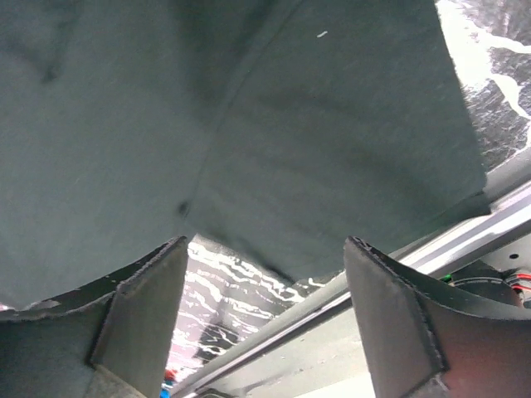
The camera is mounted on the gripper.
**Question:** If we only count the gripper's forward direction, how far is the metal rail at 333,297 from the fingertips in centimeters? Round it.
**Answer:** 6 cm

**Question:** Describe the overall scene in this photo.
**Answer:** A dark piece of fabric, which looks like a garment, is spread over a black surface with white marble-like veins. Two dark gripper fingers reach in from the bottom of the view. A silver-grey rail runs diagonally across the lower right, with some thin wires beyond it.

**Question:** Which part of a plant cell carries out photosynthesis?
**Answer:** Photosynthesis takes place in the chloroplasts.

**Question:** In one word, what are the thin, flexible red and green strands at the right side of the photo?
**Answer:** Wires

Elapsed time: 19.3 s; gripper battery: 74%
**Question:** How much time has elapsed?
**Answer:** The elapsed time is 19.3 s.

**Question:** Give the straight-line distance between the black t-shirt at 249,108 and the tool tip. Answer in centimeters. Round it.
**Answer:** 10 cm

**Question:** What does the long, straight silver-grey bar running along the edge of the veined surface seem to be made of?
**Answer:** It seems to be made of metal.

